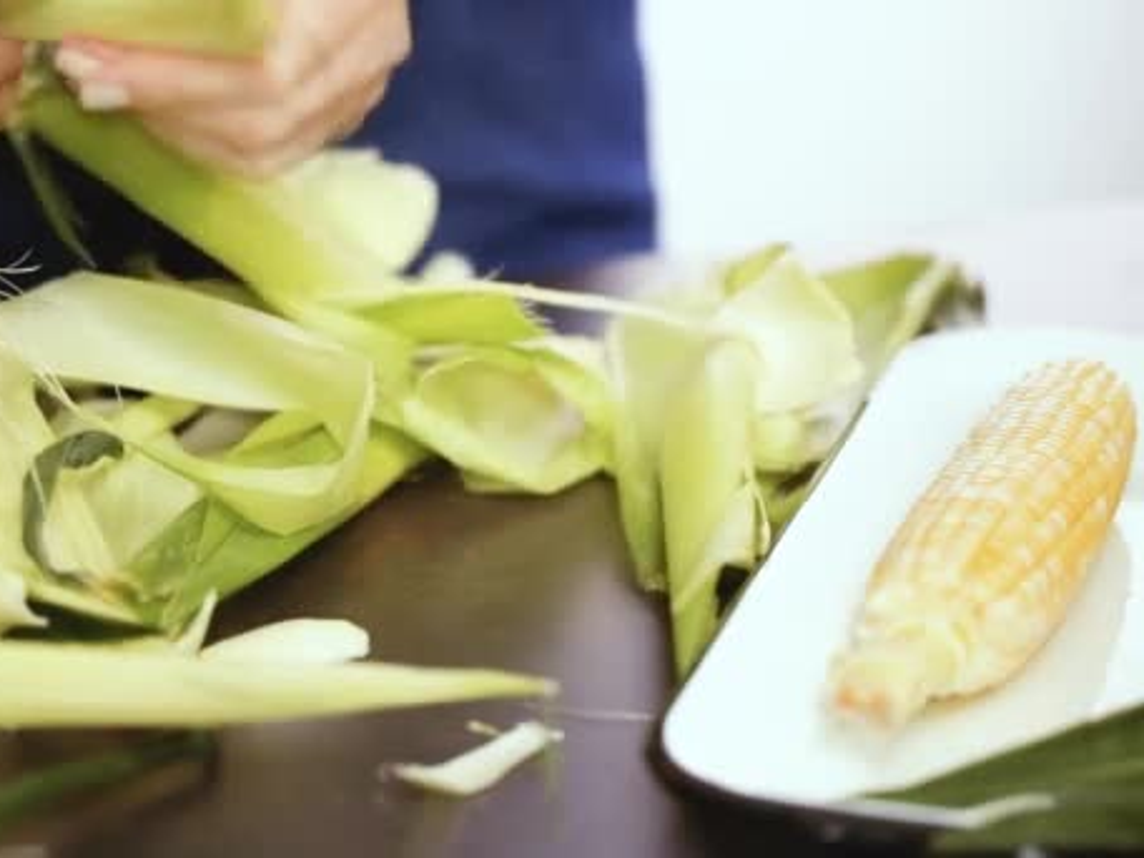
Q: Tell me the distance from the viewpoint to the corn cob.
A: 87.5 centimeters
